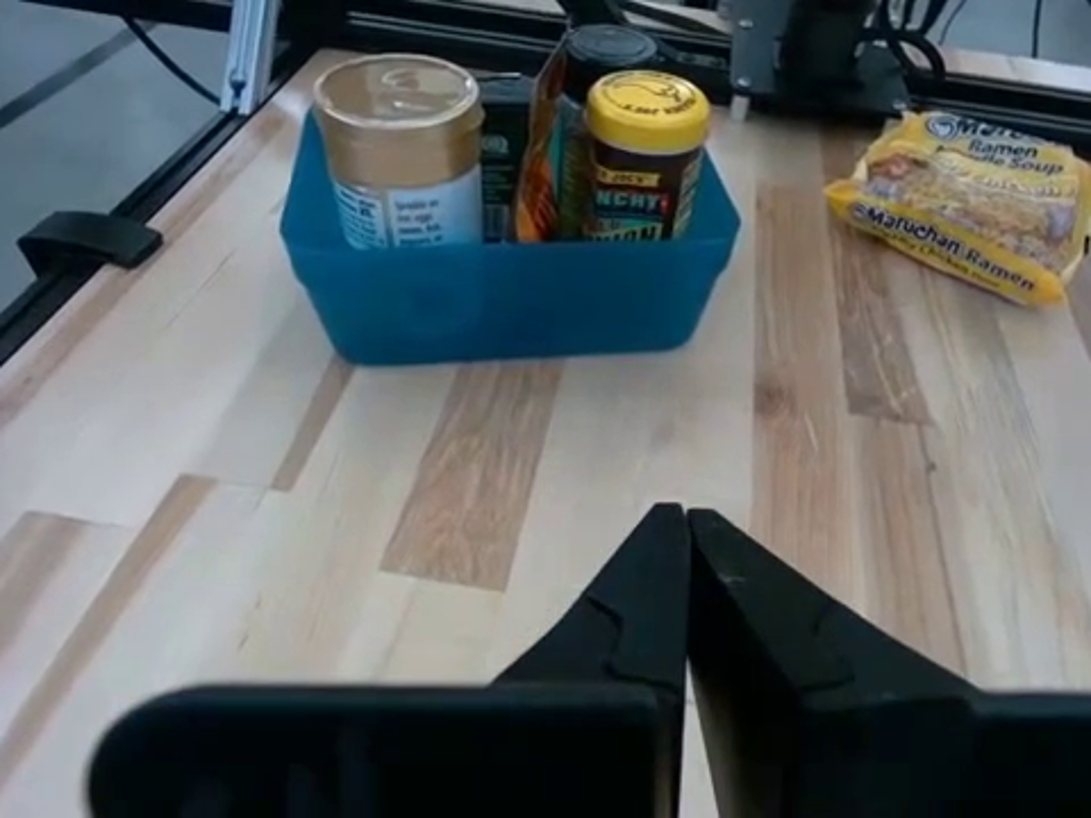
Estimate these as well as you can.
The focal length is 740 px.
- Planning a pinch grasp: is the yellow ramen pack narrower than the 5.4 cm finger gap? Yes or no?
- No
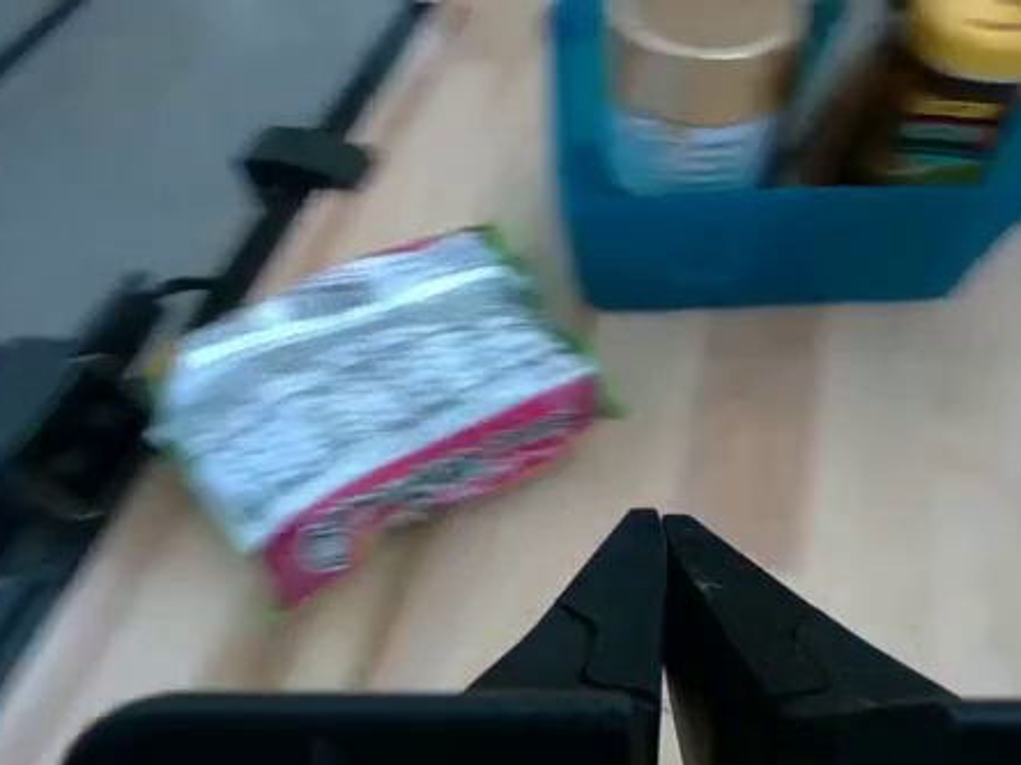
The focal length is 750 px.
- Planning a pinch grasp: is the snack packet @ x=387, y=391 narrower than the 6 cm finger gap? Yes or no?
- No
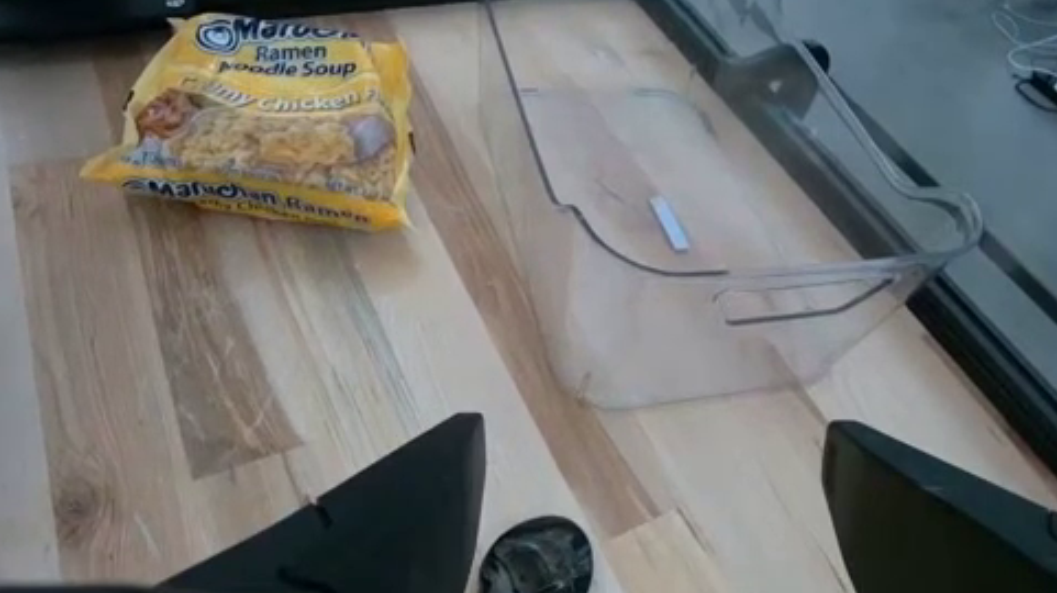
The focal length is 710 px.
- Planning a pinch grasp: is the yellow ramen packet narrower than the 7 cm finger gap? Yes or no?
- No
